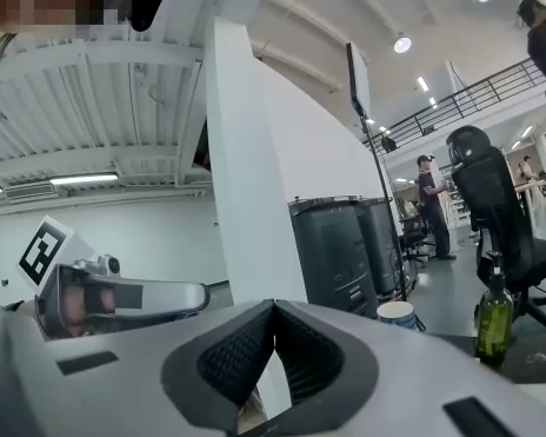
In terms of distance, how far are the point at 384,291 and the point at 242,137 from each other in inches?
65.76

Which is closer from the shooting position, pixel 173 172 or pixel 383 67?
pixel 173 172

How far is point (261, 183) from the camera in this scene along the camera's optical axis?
0.696 metres

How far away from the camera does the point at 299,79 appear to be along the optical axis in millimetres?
4851

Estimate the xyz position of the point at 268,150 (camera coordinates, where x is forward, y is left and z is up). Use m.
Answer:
(0.748, 0.018, 0.298)

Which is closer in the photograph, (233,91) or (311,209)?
(233,91)

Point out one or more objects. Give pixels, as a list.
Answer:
- green bottle (494, 329)

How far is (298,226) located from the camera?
100.5 cm

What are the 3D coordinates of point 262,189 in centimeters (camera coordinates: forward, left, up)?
(69.2, 3.9, 11.6)

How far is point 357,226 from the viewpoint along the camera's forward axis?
1.164m

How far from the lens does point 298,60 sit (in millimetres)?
4387

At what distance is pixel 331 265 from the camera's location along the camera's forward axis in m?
0.984

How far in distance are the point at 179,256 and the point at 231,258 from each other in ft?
11.653

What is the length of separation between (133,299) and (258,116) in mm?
847

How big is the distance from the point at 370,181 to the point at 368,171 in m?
0.272

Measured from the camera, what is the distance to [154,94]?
1.536m

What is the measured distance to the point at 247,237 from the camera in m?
0.622

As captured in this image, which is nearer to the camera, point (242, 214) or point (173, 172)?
point (242, 214)
